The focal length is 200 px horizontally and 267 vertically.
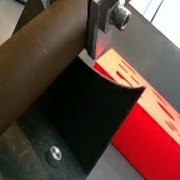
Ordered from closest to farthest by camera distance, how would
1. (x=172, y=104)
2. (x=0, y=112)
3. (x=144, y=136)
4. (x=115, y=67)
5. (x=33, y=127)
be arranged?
1. (x=0, y=112)
2. (x=33, y=127)
3. (x=144, y=136)
4. (x=115, y=67)
5. (x=172, y=104)

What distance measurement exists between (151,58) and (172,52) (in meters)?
0.052

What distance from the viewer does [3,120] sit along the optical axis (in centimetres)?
10.5

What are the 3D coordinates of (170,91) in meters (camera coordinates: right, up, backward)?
(0.209, -0.002, -0.538)

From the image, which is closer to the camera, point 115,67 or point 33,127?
point 33,127

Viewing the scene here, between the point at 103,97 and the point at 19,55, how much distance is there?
0.224ft

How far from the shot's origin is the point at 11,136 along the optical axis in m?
0.128

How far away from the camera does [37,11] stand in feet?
0.558

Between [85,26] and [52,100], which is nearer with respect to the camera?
[85,26]

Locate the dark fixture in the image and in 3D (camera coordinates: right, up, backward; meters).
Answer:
(86, 123), at (-0.003, -0.019, -0.157)

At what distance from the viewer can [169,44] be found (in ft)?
1.807

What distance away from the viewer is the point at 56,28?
4.72 inches

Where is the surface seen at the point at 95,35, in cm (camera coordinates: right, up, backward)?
(0.4, 2.7, -12.9)

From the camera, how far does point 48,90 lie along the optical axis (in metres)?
0.170

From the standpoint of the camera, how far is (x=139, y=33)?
56.9 cm

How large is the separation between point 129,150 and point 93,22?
0.155 metres

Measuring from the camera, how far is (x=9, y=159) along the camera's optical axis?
0.115 m
